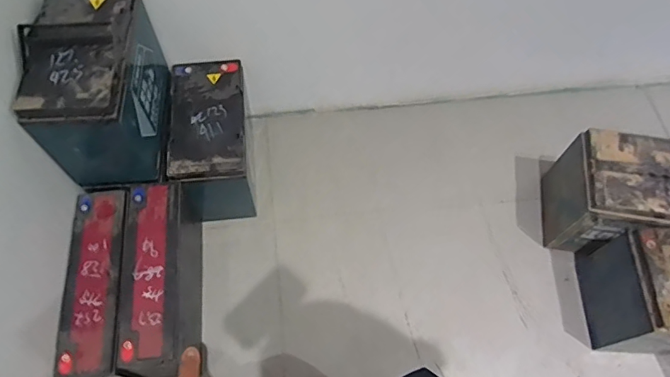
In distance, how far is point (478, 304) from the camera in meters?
0.838

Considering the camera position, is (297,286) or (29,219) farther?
(297,286)

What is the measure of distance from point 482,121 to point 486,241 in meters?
0.267

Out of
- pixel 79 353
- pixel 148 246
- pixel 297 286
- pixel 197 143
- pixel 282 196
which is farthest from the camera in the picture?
pixel 282 196

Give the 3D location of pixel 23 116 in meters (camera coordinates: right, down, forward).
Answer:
(-0.375, -0.087, 0.554)

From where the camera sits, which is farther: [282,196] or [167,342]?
[282,196]

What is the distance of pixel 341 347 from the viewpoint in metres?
0.775

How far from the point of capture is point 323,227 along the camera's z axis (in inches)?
34.83

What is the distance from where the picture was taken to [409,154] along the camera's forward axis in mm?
965

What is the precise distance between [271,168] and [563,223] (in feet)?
1.764

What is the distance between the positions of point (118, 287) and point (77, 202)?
0.152 meters

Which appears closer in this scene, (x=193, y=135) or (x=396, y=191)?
(x=193, y=135)

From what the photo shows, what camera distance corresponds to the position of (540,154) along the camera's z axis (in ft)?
3.300

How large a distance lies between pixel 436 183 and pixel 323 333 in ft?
1.199

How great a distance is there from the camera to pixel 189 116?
0.762 m

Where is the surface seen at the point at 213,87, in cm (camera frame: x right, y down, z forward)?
(-20.7, -17.1, 79.9)

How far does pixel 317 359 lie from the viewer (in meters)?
0.768

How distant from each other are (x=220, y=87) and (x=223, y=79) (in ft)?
0.062

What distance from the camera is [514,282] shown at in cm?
85.6

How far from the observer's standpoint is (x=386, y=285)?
32.99 inches

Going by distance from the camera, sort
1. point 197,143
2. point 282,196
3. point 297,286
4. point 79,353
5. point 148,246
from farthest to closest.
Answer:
1. point 282,196
2. point 297,286
3. point 197,143
4. point 148,246
5. point 79,353

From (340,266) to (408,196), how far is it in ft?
0.664

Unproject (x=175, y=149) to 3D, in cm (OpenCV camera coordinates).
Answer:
(-24.8, -6.0, 72.7)
